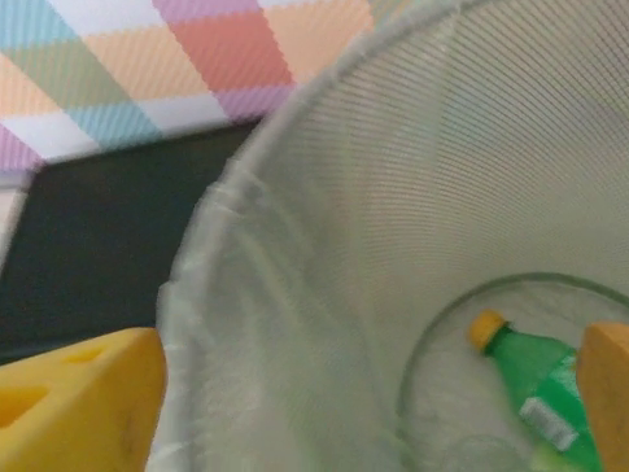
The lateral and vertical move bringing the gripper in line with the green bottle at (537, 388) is 11 cm right and 20 cm down.
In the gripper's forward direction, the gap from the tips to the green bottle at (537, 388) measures 16 cm.
